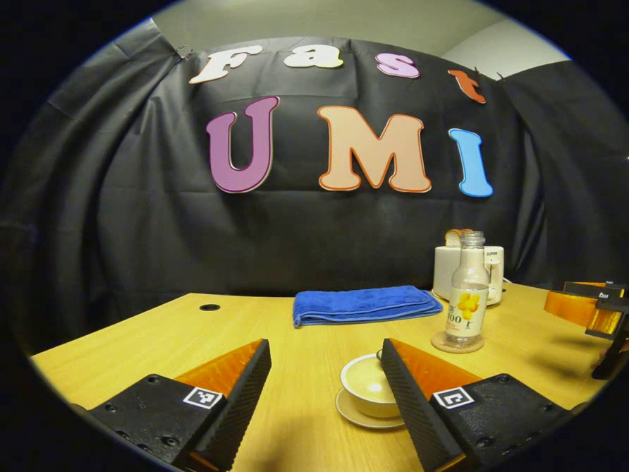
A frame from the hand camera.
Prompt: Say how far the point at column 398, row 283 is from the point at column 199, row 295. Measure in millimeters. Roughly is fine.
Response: Approximately 618 millimetres.

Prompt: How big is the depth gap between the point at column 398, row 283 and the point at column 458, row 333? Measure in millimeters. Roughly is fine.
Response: The gap is 391 millimetres.

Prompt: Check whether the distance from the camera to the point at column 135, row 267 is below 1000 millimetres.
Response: Yes

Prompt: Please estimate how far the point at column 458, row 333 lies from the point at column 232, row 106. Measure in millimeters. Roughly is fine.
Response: I get 920 millimetres.

